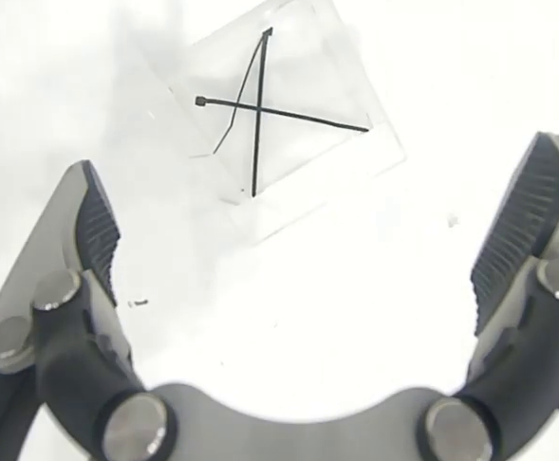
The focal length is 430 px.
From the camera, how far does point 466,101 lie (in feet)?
0.763

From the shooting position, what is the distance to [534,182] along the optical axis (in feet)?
0.284

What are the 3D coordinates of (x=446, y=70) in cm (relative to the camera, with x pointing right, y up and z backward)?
(9.5, 9.1, -22.0)

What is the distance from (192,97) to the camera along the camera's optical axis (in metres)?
0.214

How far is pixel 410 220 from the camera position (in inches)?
10.84

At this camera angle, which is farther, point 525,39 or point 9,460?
point 525,39

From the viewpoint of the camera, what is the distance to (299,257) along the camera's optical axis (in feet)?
0.920

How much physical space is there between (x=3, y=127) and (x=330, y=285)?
0.692 ft

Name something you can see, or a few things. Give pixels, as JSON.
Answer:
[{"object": "clear square tray", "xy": [310, 160]}]

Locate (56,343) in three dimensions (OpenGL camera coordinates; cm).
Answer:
(-3.7, -1.7, -7.9)

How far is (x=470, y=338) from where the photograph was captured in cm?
34.3

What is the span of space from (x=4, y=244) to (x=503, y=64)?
30.0 centimetres

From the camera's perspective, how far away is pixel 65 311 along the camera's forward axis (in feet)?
0.272

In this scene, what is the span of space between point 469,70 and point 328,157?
0.311 ft

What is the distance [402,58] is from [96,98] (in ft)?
0.533

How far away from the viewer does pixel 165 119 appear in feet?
0.719

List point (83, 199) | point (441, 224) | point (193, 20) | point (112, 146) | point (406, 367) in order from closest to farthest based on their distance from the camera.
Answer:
point (83, 199) < point (193, 20) < point (112, 146) < point (441, 224) < point (406, 367)

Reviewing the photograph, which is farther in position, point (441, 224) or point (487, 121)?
point (441, 224)
